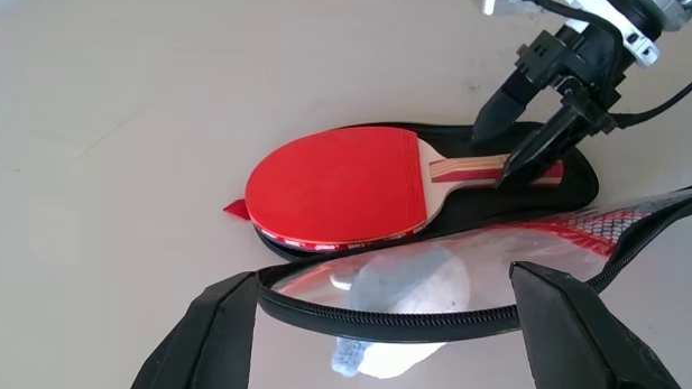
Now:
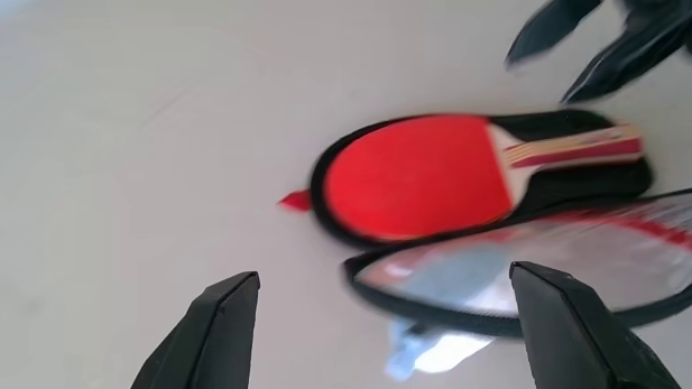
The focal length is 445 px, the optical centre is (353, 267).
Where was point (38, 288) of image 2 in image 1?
out of view
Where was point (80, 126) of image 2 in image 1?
[18, 136]
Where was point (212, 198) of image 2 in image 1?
[157, 211]
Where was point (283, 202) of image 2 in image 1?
[227, 210]
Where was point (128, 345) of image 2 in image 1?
[60, 368]
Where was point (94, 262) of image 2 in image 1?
[27, 280]
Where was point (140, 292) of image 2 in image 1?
[76, 310]
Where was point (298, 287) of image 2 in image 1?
hidden
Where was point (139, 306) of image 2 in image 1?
[74, 326]
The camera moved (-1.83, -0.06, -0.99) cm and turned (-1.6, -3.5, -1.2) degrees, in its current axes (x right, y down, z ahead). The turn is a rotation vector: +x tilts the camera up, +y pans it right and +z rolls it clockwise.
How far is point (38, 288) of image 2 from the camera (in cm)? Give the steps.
Match in image 1: out of view, so can't triangulate
Estimated depth ~ 37.3 cm
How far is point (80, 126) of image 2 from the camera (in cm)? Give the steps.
Match in image 1: (18, 136)
Lens distortion: small
Without the rotation = (18, 136) rotated by (1.6, 3.5, 1.2) degrees = (59, 122)
Shift in x = 59 - 80 = -21 px
Pixels from centre = 59 - 353 = -294 px
Depth = (focal length * move right - pixels from centre * move ahead) / shift = (445 * (-1.83) - (-294) * (-0.99)) / (-21) = (-814.35 - 291.06) / (-21) = -1105.41 / (-21) = 52.6 cm
